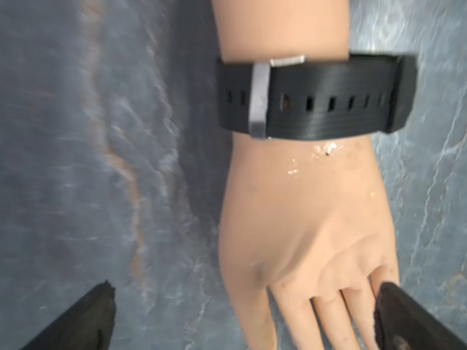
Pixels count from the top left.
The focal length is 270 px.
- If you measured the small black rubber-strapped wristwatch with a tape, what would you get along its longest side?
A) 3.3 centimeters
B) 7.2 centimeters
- B
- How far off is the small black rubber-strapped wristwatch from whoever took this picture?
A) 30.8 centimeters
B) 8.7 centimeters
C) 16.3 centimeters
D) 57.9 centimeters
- B
